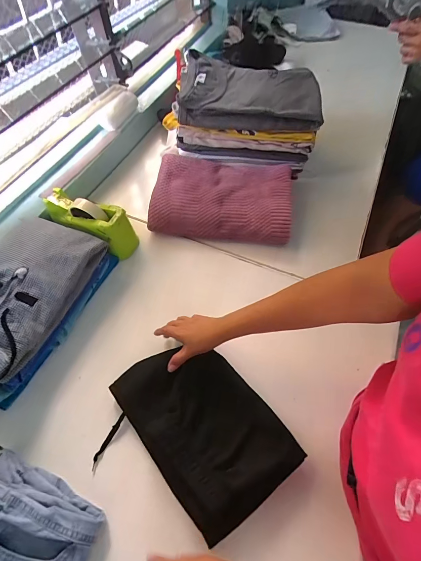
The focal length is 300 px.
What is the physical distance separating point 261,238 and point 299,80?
1.228ft

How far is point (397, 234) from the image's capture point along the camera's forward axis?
45.02 inches

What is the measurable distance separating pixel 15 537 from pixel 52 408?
9.61 inches

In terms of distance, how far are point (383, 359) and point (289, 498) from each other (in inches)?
11.37

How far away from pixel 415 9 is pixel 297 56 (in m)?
0.64

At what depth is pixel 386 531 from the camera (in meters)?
0.24

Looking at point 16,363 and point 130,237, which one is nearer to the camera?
point 16,363

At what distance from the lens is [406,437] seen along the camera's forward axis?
0.842 ft

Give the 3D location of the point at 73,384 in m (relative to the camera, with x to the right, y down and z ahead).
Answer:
(-0.301, 0.228, 0.649)

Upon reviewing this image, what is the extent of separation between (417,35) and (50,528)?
1074 millimetres

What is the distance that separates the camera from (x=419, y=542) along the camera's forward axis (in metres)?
0.20

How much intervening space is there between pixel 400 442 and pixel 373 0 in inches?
35.02

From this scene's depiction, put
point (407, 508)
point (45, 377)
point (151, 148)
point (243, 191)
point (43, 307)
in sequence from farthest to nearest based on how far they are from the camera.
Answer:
point (151, 148), point (243, 191), point (45, 377), point (43, 307), point (407, 508)

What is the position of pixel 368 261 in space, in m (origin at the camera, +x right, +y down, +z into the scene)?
(0.190, -0.023, 0.356)

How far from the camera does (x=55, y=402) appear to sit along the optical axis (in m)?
0.62

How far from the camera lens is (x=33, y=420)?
1.920 ft

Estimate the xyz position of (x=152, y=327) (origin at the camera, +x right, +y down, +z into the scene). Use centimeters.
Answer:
(-14.3, 11.4, 72.4)

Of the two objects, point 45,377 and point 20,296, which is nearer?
point 20,296

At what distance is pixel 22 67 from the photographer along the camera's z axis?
2.370ft

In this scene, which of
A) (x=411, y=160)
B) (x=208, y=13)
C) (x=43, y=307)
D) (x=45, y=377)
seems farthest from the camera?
(x=208, y=13)

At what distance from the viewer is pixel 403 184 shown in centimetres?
87.6

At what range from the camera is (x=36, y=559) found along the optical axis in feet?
1.28

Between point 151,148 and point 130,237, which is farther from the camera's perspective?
point 151,148
